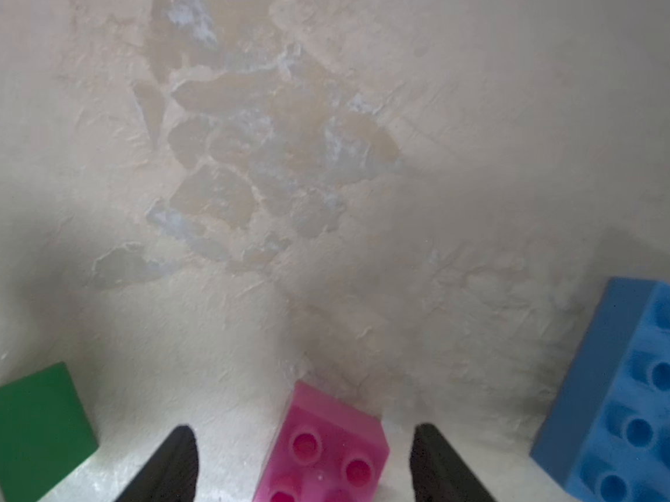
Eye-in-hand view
distance from camera to the point at (609, 415)?

Close to 12.3cm.

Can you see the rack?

no

What's the camera's distance to the pink brick?

Depth: 11.9cm.

